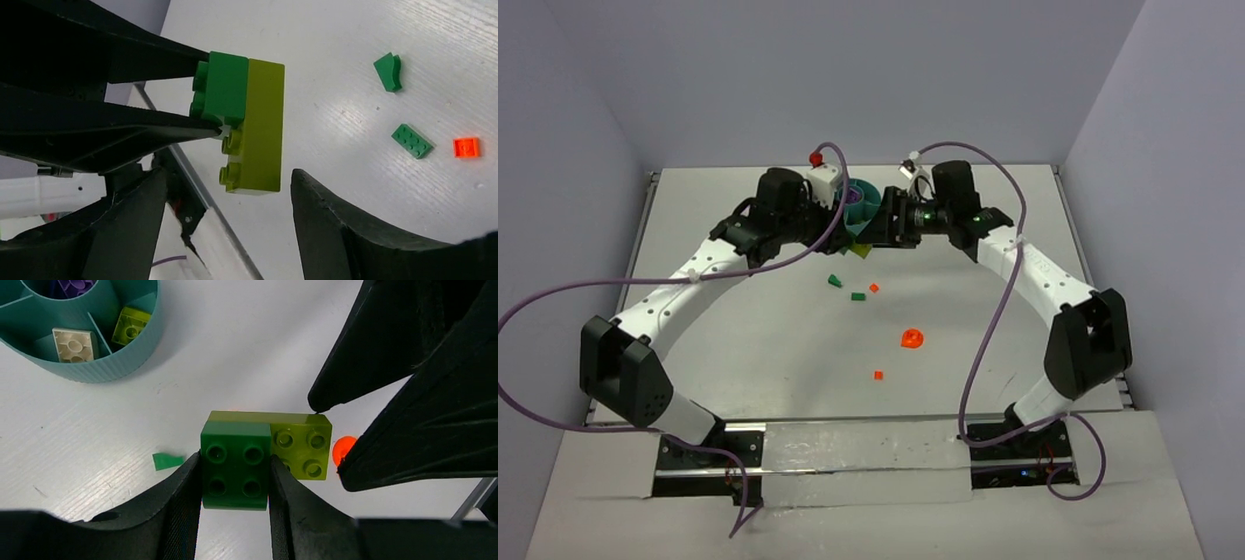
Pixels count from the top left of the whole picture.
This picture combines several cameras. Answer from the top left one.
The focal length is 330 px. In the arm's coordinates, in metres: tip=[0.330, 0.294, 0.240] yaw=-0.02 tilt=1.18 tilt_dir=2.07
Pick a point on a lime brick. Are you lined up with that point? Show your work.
Lime brick: pixel (261, 124)
Where the gripper would land if lowered straight down: (232, 174)
Gap right in the picture ≈ 0.008 m
Gap up in the picture ≈ 0.024 m
Picture right, in the arm's axes = (cos(yaw), sin(yaw)) = (cos(-0.02), sin(-0.02)) = (1.000, -0.020)
Picture up, in the arm's axes = (-sin(yaw), cos(yaw)) = (0.020, 1.000)
Move = gap right * picture right + gap up * picture up = 0.008 * (1.000, -0.020) + 0.024 * (0.020, 1.000) = (0.008, 0.024) m
Target = tip + move = (0.330, 0.294) + (0.008, 0.024) = (0.338, 0.318) m
Distance to move = sqrt(0.008^2 + 0.024^2) = 0.025 m
Lined up (within 0.02 m)? 0.025 >= 0.02, so no
